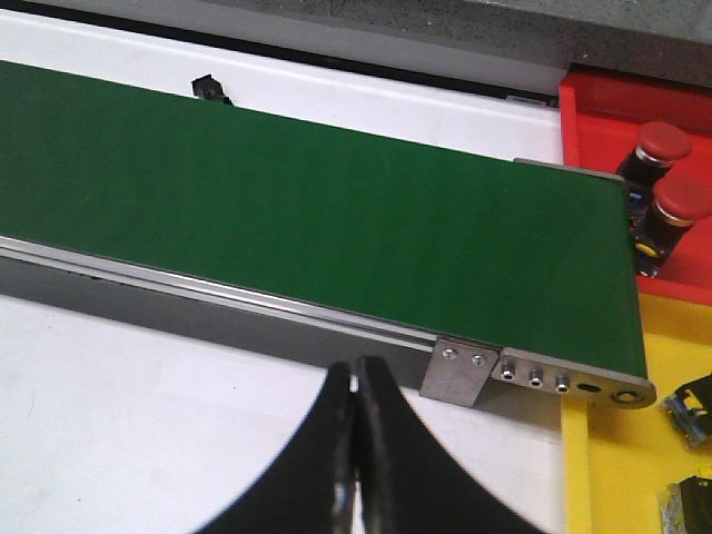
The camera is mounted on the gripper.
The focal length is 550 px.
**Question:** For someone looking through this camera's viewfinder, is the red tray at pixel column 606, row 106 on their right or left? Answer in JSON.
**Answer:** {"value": "right"}

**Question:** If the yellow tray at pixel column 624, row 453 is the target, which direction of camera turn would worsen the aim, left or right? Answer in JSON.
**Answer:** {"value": "left"}

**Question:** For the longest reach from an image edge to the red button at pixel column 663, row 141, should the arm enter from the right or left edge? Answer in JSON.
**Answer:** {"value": "left"}

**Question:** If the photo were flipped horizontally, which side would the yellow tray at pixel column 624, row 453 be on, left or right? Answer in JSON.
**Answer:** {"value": "left"}

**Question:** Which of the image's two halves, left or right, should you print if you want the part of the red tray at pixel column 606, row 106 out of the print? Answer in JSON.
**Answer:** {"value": "left"}

